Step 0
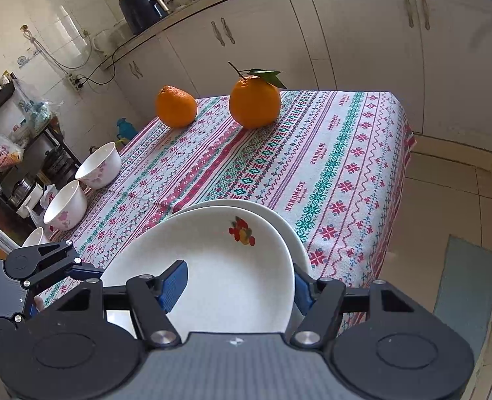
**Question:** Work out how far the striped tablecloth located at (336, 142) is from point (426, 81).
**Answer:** The actual distance between the striped tablecloth located at (336, 142) and point (426, 81) is close to 29.9 inches.

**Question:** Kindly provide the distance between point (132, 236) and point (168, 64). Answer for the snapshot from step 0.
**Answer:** The distance separating point (132, 236) and point (168, 64) is roughly 53.0 inches.

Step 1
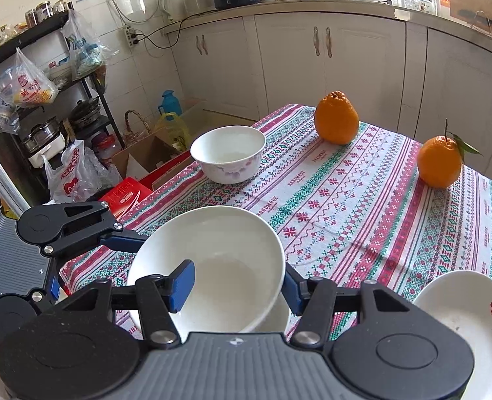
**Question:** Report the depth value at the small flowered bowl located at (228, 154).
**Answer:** The small flowered bowl located at (228, 154) has a depth from the camera of 15.7 inches.

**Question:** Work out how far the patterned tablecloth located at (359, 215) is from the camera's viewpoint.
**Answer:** From the look of it, the patterned tablecloth located at (359, 215) is 11.6 inches from the camera.

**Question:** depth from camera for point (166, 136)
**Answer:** The estimated depth of point (166, 136) from the camera is 43.1 inches.

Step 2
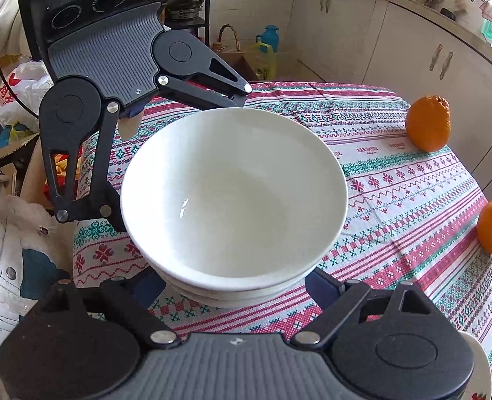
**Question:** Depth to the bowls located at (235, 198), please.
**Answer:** The bowls located at (235, 198) appear at a camera distance of 5.9 inches.

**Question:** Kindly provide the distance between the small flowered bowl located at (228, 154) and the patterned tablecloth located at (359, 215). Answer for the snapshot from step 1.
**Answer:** The segment joining the small flowered bowl located at (228, 154) and the patterned tablecloth located at (359, 215) has a length of 8.9 inches.

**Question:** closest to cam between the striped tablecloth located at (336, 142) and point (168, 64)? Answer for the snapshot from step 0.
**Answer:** Measured from the camera, the closer of the striped tablecloth located at (336, 142) and point (168, 64) is the striped tablecloth located at (336, 142).

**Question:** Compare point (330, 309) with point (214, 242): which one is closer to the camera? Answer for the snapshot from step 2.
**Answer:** Looking at point (330, 309) and point (214, 242), the camera sits closer to point (330, 309).

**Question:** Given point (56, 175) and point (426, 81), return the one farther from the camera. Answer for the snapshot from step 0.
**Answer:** Of point (56, 175) and point (426, 81), the more distant from the viewpoint is point (56, 175).

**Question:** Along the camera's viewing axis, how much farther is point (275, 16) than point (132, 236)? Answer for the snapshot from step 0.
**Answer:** The distance from the camera to point (275, 16) exceeds that to point (132, 236) by 18.4 inches.

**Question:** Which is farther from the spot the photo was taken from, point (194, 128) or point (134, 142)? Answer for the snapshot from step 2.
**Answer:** Checking point (194, 128) against point (134, 142), the farther from the camera turns out to be point (134, 142).

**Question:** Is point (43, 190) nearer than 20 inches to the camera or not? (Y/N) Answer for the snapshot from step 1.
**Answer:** N.

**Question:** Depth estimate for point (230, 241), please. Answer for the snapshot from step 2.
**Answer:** Seen from the camera, point (230, 241) lies at a depth of 5.4 inches.

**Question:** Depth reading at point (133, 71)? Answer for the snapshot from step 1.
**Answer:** Seen from the camera, point (133, 71) lies at a depth of 56.7 inches.

